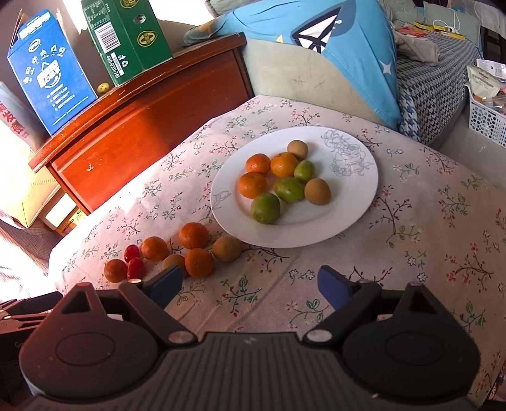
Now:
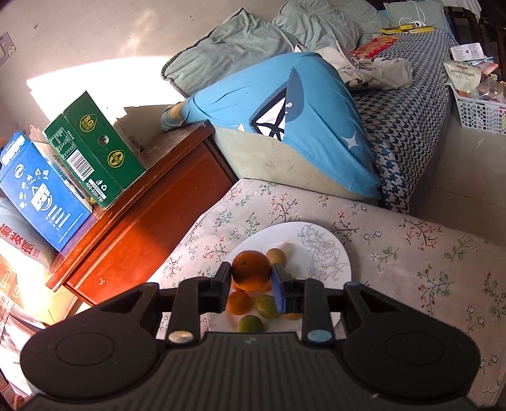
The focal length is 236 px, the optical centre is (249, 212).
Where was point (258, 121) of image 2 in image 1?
[301, 33]
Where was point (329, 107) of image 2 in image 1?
[375, 32]
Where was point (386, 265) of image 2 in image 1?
[408, 177]
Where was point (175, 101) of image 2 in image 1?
[203, 23]
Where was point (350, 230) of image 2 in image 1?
[373, 143]
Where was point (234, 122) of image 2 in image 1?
[274, 33]
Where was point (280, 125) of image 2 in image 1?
[323, 39]
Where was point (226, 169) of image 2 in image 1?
[246, 83]
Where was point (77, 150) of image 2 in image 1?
[109, 23]
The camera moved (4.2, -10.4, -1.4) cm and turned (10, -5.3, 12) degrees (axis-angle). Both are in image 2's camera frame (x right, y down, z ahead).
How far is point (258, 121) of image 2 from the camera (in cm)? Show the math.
In image 1: (301, 33)
Lens distortion: too large to triangulate
Depth ~ 34.0 cm
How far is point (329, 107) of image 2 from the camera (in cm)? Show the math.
In image 1: (375, 32)
Lens distortion: too large to triangulate
Depth ~ 24.7 cm
